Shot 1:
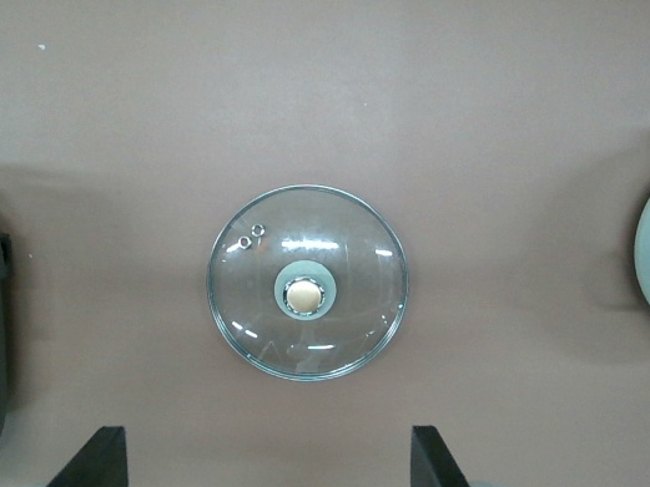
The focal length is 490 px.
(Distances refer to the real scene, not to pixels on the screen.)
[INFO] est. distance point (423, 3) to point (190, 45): 26.3 cm
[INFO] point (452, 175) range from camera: 56.4 cm
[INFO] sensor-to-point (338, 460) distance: 60.9 cm
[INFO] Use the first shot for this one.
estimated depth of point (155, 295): 57.9 cm
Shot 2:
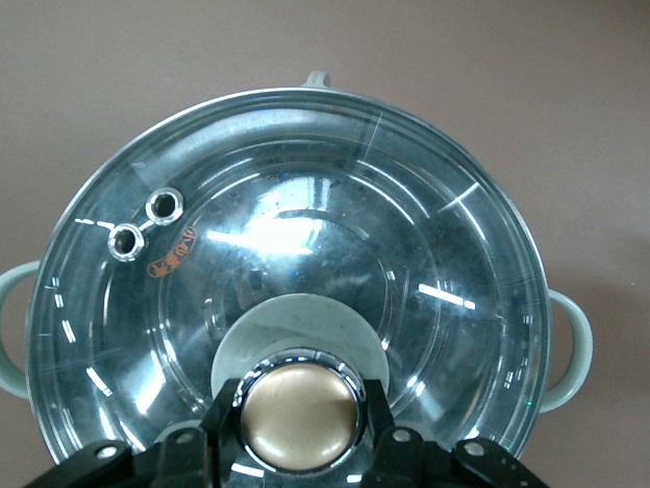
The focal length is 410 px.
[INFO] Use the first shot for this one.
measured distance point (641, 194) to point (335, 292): 36.9 cm
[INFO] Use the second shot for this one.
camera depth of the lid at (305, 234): 21.5 cm
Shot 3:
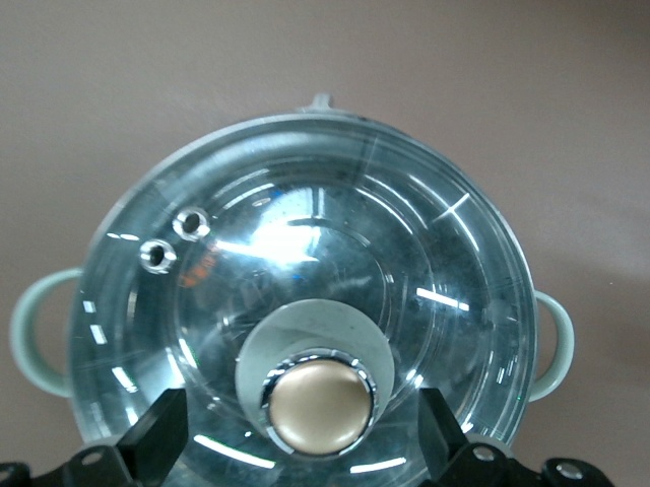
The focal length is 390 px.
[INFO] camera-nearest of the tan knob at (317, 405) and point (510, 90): the tan knob at (317, 405)
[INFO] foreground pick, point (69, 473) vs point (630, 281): point (69, 473)
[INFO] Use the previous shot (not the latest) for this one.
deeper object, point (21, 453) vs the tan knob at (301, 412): point (21, 453)
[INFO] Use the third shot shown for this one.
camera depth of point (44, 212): 31.1 cm
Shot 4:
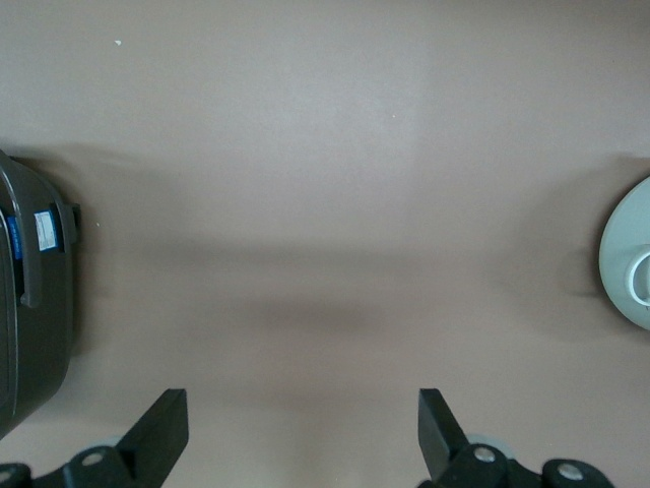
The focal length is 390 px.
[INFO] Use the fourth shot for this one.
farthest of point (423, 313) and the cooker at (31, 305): point (423, 313)
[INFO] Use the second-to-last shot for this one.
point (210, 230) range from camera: 21.3 cm
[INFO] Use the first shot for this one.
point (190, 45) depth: 54.0 cm
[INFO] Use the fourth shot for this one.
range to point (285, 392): 60.6 cm
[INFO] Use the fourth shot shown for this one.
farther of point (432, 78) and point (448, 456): point (432, 78)
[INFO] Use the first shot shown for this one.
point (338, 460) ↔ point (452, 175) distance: 37.8 cm
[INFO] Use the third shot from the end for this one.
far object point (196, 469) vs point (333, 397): point (333, 397)
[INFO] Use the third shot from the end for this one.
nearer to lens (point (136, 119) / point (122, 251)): point (122, 251)
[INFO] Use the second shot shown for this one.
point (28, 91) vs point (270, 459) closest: point (270, 459)
